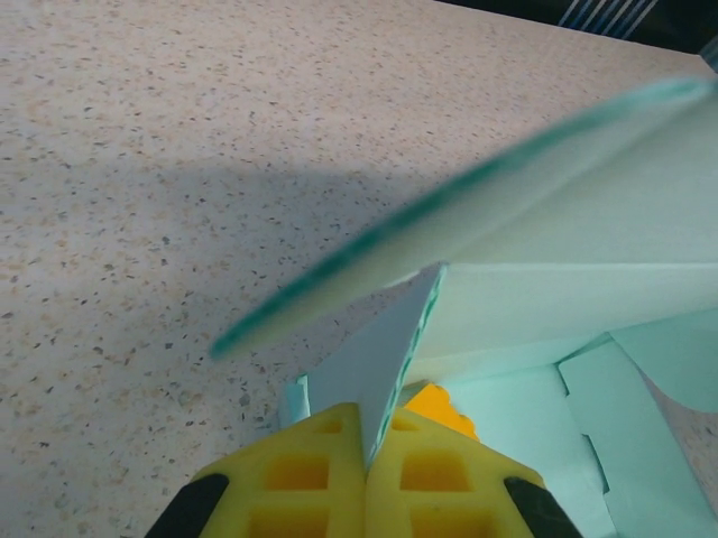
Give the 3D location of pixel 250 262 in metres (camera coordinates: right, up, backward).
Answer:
(-0.053, 0.003, -0.213)

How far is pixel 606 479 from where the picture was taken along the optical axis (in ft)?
0.661

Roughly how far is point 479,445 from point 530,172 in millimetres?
45

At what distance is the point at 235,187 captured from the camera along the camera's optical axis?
0.763 ft

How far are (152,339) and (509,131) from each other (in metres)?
0.296

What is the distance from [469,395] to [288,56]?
0.252 m

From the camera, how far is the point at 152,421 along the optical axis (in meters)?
0.165

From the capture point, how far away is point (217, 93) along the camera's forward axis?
10.39 inches

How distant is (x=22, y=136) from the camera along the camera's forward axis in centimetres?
20.9

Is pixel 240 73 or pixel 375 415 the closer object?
pixel 375 415

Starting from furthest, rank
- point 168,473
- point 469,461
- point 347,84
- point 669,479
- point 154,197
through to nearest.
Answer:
point 347,84
point 154,197
point 669,479
point 168,473
point 469,461

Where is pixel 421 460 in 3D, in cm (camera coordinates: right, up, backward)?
(1.0, -3.1, -7.1)

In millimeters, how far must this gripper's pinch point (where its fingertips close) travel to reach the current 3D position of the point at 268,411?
98

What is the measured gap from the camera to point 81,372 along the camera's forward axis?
166 millimetres

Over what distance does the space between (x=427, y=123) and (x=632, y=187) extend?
0.261 m

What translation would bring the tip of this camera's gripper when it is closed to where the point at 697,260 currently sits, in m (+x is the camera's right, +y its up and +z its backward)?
(0.084, 0.036, -0.016)

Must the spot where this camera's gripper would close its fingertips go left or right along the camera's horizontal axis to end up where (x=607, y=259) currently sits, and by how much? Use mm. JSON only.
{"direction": "right", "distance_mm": 54}

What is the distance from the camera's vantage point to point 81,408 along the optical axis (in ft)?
0.524

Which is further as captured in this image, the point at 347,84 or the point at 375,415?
the point at 347,84

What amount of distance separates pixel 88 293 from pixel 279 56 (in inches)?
8.13

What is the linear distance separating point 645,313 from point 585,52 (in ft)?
1.403

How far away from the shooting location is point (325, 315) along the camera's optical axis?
8.28 inches

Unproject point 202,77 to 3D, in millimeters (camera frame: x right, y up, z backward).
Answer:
(-96, 118, -267)

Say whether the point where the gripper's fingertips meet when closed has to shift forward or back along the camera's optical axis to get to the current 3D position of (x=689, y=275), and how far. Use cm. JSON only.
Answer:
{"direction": "forward", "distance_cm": 2.4}

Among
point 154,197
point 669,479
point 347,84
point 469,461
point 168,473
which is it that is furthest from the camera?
point 347,84

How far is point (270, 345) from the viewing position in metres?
0.195

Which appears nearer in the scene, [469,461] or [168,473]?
[469,461]
